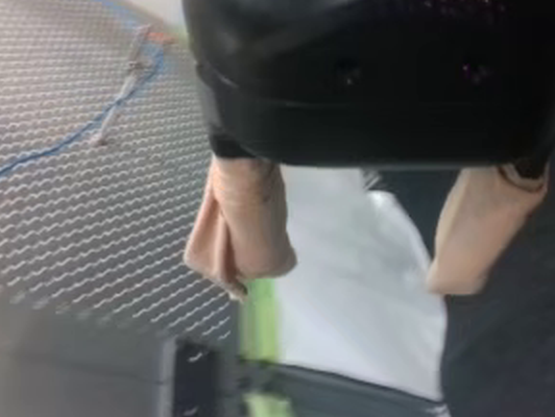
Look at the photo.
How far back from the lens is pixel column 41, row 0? 89.4 centimeters
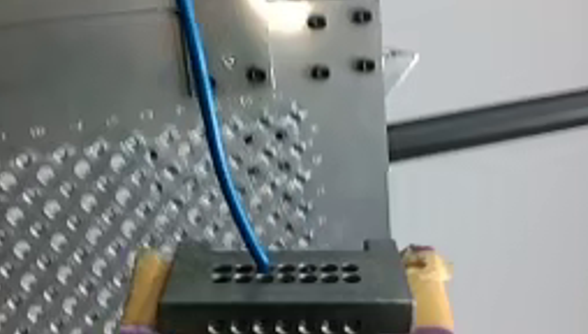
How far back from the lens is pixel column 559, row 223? 53.4 centimeters
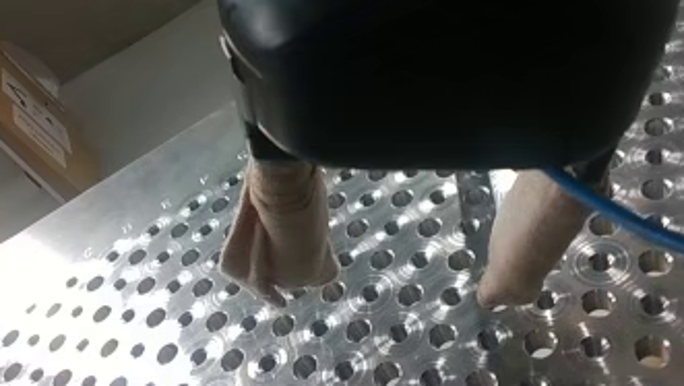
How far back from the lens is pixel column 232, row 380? 20.3 centimeters
